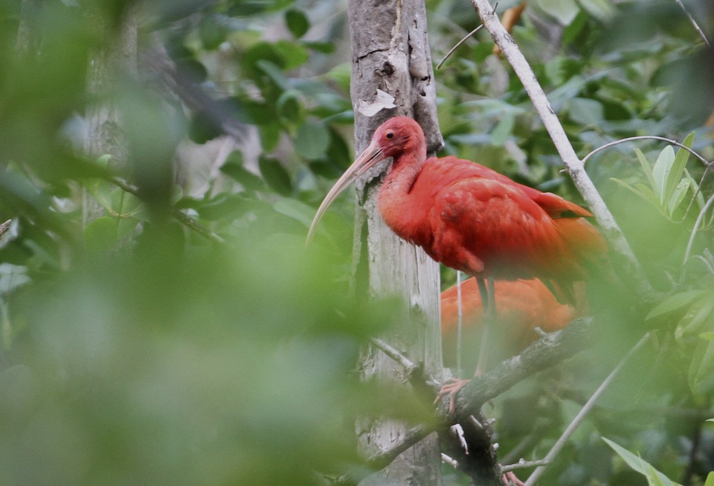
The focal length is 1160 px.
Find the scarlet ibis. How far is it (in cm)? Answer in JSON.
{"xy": [472, 214], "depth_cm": 149.8}
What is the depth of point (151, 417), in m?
0.64
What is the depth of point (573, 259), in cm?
151.5
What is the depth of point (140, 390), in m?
0.65
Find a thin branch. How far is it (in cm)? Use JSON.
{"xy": [582, 414], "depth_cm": 131.3}
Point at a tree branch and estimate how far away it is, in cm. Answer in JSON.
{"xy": [520, 368], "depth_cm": 123.0}
